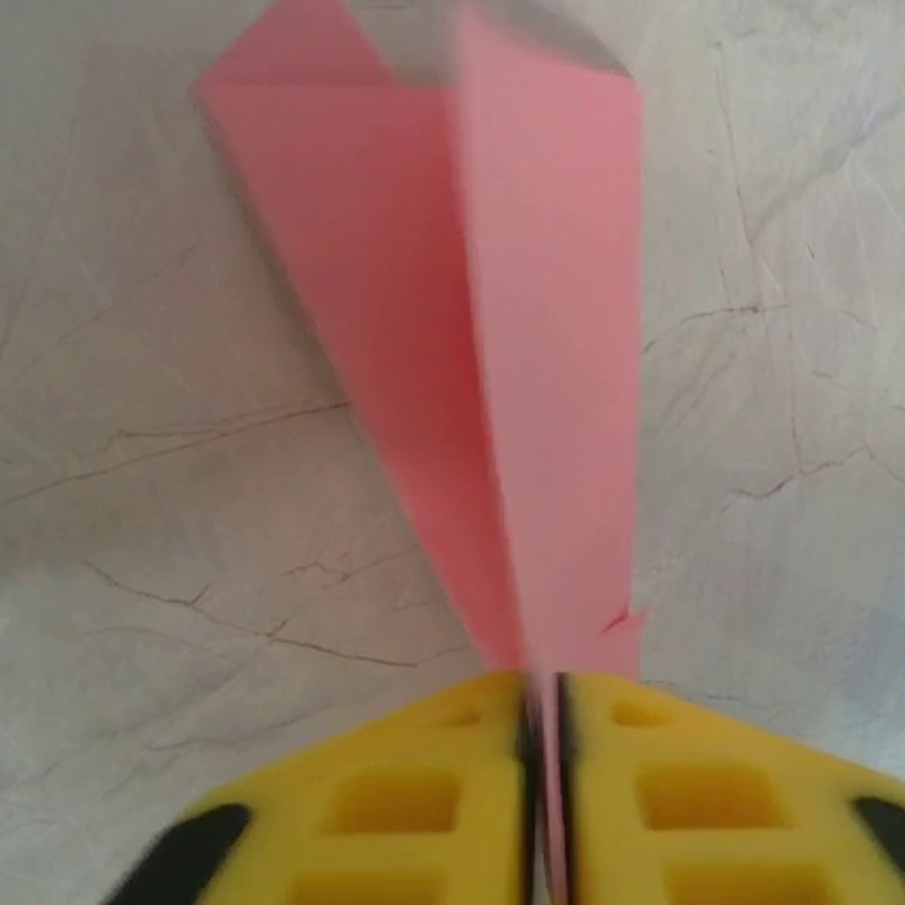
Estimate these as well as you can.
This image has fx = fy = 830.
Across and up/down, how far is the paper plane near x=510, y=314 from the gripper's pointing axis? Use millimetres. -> 6 millimetres left, then 24 millimetres up
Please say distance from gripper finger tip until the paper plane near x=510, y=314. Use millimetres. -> 69 millimetres
